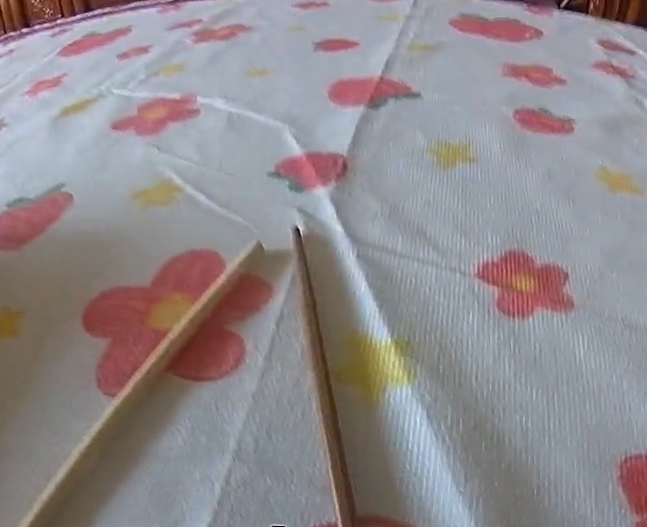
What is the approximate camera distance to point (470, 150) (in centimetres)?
26.2

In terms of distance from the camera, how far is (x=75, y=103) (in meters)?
0.372

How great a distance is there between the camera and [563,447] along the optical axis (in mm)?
138

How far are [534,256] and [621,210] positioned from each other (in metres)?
0.062

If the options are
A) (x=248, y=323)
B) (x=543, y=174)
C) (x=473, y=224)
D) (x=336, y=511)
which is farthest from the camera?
(x=543, y=174)

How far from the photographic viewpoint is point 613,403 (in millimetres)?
148

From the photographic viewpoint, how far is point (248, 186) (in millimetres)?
248

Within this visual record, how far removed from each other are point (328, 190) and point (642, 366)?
143mm

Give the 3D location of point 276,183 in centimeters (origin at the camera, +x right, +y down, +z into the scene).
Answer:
(-2.1, -3.6, 24.7)

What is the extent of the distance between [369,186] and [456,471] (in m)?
0.136

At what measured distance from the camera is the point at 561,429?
143 mm

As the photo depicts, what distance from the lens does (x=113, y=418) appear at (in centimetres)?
15.5

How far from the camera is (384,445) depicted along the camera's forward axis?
0.143 metres

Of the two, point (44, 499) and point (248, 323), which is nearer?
point (44, 499)

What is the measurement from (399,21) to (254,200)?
0.293 m

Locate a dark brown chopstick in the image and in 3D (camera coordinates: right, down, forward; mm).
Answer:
[349,515], at (6, 62, 128)

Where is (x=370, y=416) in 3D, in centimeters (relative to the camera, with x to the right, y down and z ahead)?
(1.3, 4.2, 15.1)

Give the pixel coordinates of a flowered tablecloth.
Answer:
(576, 378)

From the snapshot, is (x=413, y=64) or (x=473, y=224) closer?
(x=473, y=224)
